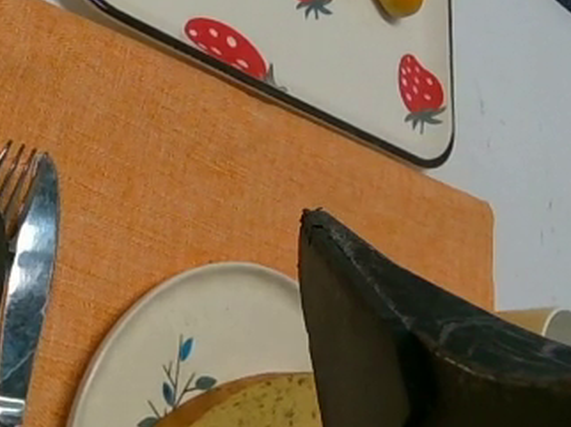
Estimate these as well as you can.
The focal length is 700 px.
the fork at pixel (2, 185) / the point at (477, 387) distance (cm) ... 27
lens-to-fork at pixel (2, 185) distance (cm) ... 29
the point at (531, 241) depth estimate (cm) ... 66
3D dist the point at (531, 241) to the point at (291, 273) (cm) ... 32
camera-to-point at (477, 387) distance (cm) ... 7
